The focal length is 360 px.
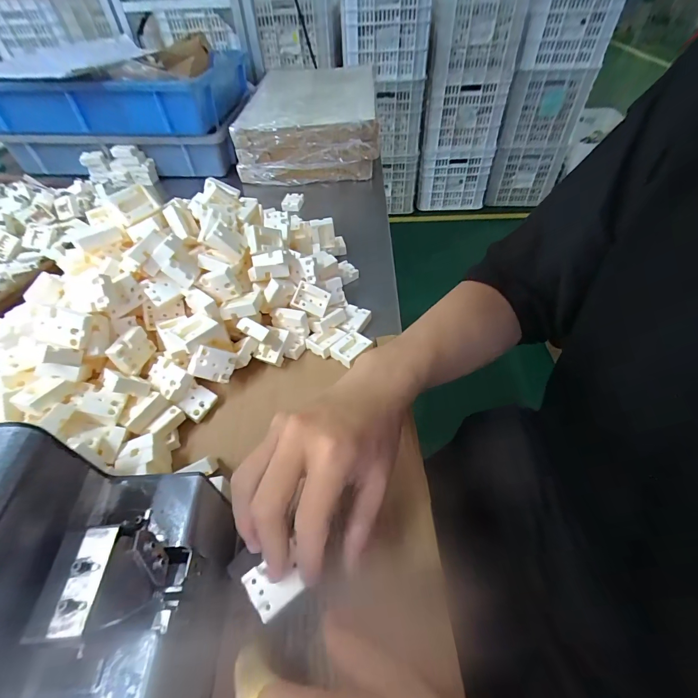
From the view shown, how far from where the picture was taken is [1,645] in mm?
146

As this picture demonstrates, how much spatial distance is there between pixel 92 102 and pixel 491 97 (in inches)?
64.30

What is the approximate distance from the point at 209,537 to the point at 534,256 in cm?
32.8

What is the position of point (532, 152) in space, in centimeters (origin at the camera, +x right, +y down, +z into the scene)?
(92.7, -99.1, 183.7)

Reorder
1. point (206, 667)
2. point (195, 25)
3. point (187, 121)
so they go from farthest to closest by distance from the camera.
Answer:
point (195, 25) > point (187, 121) > point (206, 667)

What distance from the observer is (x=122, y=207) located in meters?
0.343

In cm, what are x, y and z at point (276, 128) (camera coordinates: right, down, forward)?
(-11.9, -36.5, 60.2)

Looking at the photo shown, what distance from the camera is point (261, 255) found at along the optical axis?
366mm

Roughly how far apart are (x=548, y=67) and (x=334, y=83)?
4.336ft

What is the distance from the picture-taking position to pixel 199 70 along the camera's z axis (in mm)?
726

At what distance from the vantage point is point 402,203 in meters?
2.034

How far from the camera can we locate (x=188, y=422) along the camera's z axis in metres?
0.333

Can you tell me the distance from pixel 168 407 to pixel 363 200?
1.680ft

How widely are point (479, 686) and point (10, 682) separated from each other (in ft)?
1.064

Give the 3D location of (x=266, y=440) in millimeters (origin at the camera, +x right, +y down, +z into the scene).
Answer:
(-50, 56, 222)

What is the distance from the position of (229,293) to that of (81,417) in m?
0.157

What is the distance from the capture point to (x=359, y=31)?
1.321 meters

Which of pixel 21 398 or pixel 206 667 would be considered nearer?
pixel 206 667

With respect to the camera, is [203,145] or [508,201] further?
[508,201]

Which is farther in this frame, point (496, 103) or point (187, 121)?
point (496, 103)

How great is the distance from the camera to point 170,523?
20.0cm

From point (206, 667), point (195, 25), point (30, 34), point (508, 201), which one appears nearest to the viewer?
point (206, 667)

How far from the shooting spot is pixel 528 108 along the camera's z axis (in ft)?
5.471
